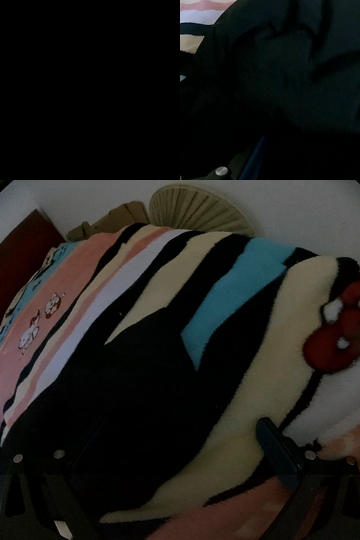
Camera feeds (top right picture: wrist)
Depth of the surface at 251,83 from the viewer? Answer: 12.3 centimeters
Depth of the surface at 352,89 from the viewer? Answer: 10.2 centimeters
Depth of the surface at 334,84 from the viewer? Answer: 10.5 centimeters
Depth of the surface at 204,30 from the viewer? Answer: 24.6 centimeters
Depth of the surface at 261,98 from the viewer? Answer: 12.0 centimeters
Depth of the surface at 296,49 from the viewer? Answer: 11.0 centimeters
